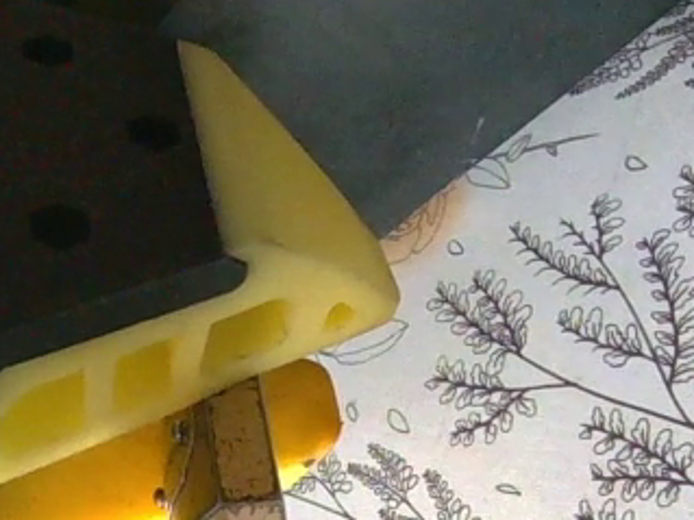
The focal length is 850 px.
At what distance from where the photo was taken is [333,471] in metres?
0.180

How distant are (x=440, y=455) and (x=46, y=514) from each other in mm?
84

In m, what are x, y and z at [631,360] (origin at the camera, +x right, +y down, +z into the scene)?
(0.046, 0.017, 0.144)

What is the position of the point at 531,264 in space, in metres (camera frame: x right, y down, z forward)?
(0.034, 0.001, 0.164)

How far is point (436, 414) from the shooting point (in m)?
0.167

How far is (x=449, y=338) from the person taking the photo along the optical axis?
0.561 ft

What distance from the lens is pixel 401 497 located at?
0.165m

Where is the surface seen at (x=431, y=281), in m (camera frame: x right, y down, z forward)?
(0.017, 0.005, 0.179)

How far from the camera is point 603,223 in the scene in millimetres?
157

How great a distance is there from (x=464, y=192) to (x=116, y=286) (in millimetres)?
118

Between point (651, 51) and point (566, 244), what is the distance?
0.037m

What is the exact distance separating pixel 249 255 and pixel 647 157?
0.097 meters

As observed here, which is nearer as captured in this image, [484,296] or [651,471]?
[651,471]

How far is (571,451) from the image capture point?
0.476 feet

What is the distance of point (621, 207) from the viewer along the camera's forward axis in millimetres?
155

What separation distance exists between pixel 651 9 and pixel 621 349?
0.193ft

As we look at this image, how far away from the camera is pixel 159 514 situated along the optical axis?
0.335 feet

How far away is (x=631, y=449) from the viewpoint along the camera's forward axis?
0.455 ft

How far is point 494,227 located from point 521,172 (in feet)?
0.038
